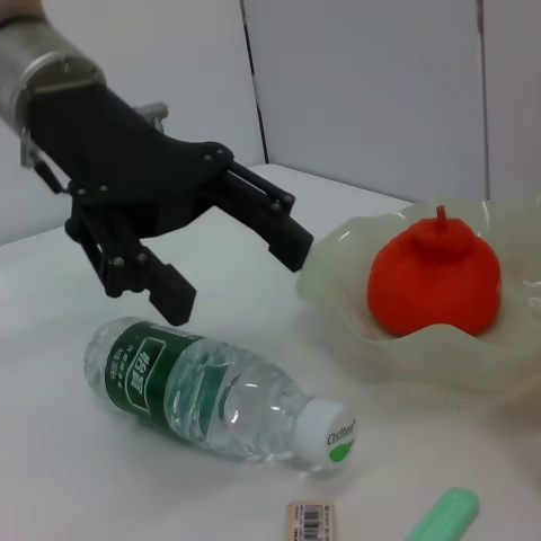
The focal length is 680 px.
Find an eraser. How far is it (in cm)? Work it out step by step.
Position in the image: (312, 524)
Edges: (287, 521), (333, 521)
Size in the image = 333 - 287 = 46 px
True size ≈ 2.0 cm
Distance from the camera = focal length * true size / size in the image = 680 * 2.0 / 46 = 29.6 cm
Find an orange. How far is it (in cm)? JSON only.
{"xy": [434, 276], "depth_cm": 43.5}
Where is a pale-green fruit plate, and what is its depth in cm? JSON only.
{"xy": [349, 327], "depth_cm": 38.3}
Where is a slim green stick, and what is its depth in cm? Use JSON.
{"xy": [445, 520], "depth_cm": 30.6}
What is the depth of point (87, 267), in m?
0.71
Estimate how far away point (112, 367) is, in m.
0.40
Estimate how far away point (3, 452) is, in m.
0.43
